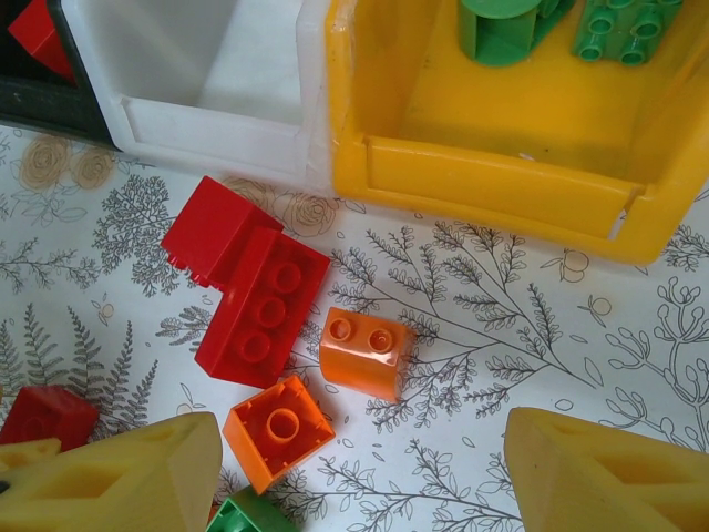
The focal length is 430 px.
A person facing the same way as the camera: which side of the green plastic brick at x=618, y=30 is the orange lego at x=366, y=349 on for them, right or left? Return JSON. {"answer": "left"}
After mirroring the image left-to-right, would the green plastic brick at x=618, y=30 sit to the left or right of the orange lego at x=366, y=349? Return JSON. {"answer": "left"}
